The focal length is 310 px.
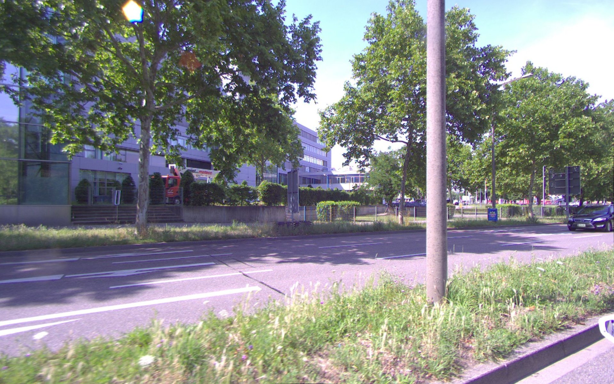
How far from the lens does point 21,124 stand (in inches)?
702

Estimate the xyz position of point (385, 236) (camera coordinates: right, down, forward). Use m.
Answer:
(3.34, 1.81, 13.88)

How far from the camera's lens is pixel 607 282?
4.84 m

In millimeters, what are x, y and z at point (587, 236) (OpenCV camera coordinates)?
(11943, 1744, 13514)

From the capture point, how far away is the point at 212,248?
33.3 feet

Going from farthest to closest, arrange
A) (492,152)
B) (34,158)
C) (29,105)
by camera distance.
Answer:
(492,152) → (34,158) → (29,105)

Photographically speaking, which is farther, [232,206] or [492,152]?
[492,152]

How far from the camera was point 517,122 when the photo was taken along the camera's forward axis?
85.6 ft

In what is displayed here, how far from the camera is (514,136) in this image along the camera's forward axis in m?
26.1

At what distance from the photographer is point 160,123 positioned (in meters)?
16.0

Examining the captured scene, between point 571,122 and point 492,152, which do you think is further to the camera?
point 492,152

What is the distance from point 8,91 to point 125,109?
537cm

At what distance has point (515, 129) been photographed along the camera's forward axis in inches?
1016

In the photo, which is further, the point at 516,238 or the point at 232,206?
the point at 232,206

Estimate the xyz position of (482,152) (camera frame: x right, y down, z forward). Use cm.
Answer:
(1576, -365, 2869)

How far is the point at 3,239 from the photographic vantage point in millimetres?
9734

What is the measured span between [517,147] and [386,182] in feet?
58.3

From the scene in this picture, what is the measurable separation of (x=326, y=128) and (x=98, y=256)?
1596 cm

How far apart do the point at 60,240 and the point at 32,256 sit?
114 centimetres

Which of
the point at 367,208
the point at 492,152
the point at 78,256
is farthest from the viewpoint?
the point at 367,208

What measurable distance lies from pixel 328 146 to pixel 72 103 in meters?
13.3

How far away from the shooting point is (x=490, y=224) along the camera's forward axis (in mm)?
21757

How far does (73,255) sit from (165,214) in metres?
12.9
